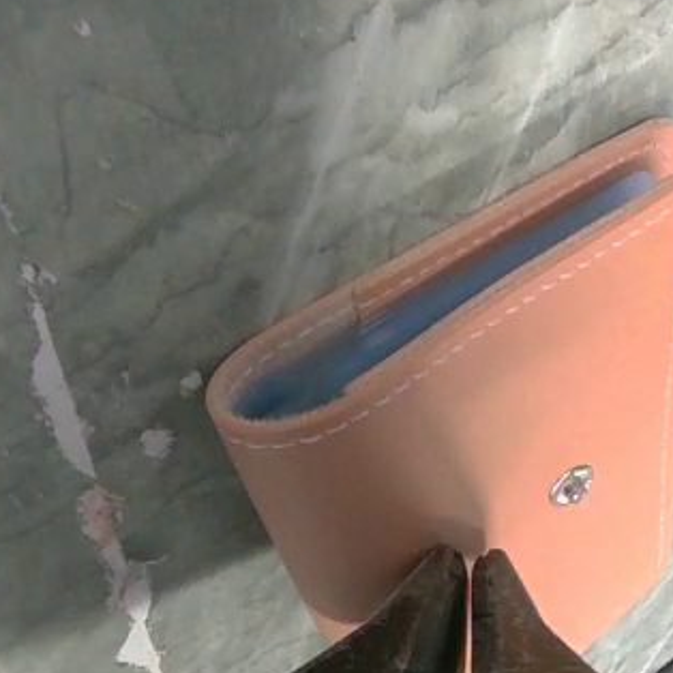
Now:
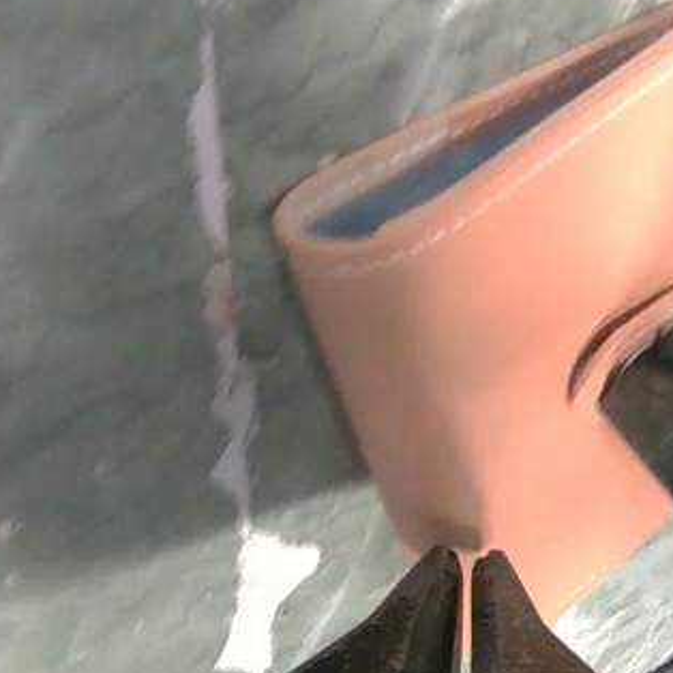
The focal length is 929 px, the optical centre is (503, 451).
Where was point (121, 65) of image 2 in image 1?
out of view
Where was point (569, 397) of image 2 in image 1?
moved
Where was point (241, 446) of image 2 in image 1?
[144, 630]
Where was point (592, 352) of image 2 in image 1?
moved
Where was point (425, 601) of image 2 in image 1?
on the gripper
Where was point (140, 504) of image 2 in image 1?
out of view
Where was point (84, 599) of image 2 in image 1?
out of view
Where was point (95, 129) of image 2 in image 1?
out of view
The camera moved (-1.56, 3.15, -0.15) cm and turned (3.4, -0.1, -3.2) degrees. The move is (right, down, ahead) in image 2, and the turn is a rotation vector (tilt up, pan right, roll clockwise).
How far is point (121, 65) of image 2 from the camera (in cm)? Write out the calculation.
Same point in image 1: out of view, so can't triangulate
Estimated depth: about 9.2 cm
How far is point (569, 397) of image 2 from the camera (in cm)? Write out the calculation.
Same point in image 1: it moved, so can't triangulate
Estimated depth: about 14.4 cm
